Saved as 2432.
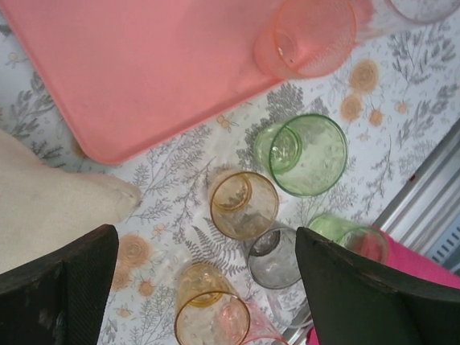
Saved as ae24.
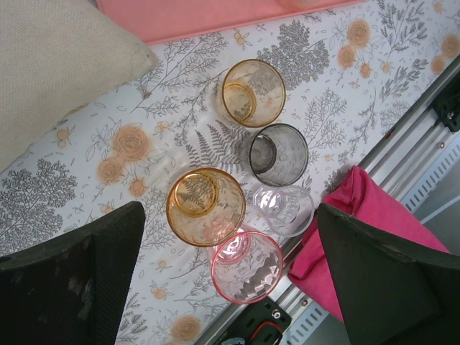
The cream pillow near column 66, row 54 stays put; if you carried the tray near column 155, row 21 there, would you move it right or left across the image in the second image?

left

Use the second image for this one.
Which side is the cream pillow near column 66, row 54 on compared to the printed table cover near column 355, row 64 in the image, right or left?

left

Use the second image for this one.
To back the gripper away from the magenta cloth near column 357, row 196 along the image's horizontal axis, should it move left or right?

left

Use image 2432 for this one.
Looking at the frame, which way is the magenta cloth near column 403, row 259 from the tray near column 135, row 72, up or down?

down

